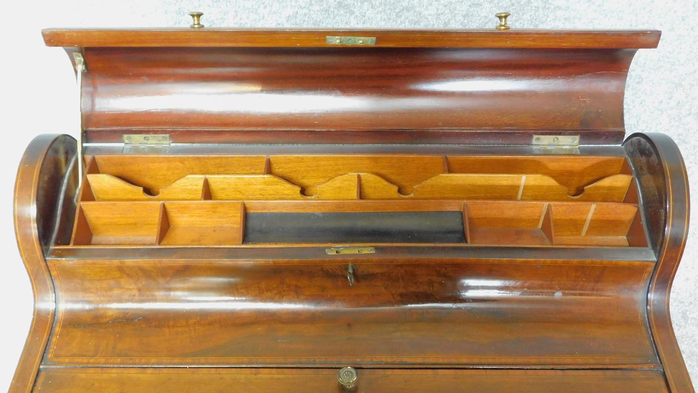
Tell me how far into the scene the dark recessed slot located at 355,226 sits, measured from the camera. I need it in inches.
23.6 in
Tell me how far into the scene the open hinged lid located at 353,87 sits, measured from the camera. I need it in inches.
24.5 in
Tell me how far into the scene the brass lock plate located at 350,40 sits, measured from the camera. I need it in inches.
21.7 in
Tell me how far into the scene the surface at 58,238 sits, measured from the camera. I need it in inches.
22.1 in
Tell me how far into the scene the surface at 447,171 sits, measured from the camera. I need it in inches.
24.0 in
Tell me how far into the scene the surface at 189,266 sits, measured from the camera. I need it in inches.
22.1 in
